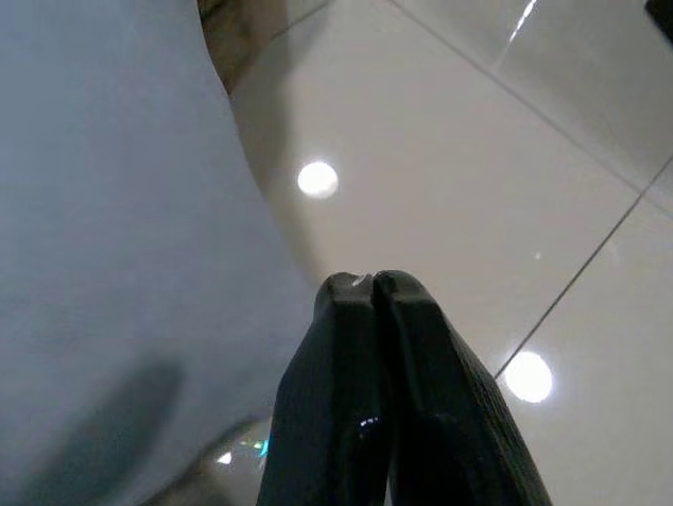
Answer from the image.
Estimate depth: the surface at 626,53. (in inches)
30.4 in.
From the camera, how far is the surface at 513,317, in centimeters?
55.4 cm.
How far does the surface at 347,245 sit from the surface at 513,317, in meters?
0.233 m.
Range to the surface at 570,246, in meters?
0.595 m.
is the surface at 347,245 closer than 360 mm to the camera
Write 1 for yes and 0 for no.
0
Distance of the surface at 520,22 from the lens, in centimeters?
76.2 cm.
